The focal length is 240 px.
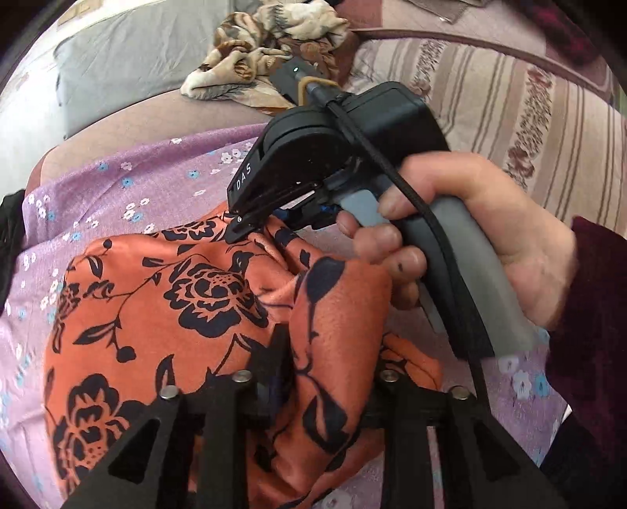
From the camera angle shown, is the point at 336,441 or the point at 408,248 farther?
the point at 408,248

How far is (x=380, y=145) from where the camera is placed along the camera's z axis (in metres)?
0.089

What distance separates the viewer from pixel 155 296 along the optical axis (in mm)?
132

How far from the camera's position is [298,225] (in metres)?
0.197

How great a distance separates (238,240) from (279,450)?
0.474 ft

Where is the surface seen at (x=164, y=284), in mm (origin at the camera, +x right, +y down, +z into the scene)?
(-100, 10, 142)

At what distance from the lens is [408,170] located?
93mm

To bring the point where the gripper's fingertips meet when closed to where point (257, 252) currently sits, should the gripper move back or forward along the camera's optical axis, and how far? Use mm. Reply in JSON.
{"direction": "forward", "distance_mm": 30}

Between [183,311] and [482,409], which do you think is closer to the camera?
[482,409]

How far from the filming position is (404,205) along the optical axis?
9.9 cm

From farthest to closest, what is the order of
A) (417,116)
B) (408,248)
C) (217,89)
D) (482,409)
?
(217,89), (408,248), (417,116), (482,409)

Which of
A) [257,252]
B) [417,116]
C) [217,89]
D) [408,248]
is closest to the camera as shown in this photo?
[417,116]

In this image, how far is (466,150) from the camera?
0.344 m

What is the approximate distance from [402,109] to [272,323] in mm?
116

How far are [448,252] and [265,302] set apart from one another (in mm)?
94

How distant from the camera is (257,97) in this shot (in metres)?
0.441

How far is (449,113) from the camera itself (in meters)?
0.346

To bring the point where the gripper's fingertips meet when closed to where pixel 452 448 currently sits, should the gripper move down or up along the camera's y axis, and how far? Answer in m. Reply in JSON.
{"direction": "down", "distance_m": 0.017}

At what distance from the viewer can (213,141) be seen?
414mm

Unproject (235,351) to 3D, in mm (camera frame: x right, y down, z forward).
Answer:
(-36, 39, 106)

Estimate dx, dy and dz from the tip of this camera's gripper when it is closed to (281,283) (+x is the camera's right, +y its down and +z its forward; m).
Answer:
(-0.017, -0.027, 0.004)

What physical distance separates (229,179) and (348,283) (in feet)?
1.184

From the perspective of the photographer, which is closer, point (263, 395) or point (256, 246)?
point (263, 395)

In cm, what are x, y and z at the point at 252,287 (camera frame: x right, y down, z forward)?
(-3.6, 1.1, 14.0)

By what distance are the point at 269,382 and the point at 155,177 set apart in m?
0.462

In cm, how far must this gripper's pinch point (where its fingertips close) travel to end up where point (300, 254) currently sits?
5.9

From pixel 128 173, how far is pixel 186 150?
13.4 centimetres
